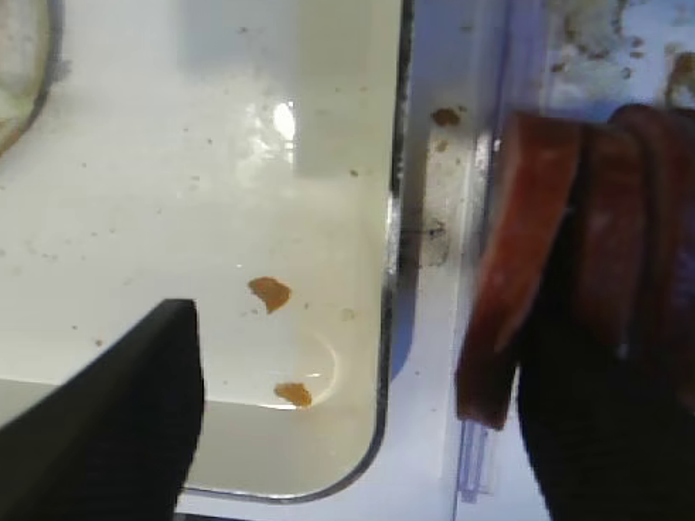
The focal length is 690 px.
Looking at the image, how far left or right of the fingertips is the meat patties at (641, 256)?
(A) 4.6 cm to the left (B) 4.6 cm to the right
(B) 4.6 cm to the right
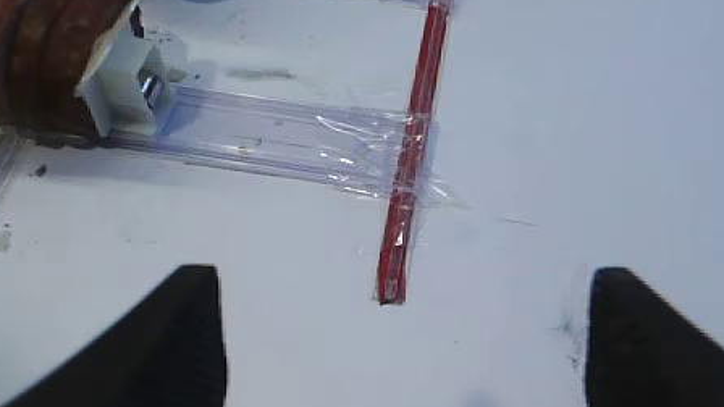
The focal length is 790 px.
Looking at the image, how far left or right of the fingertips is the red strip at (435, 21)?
1.6 cm to the right.
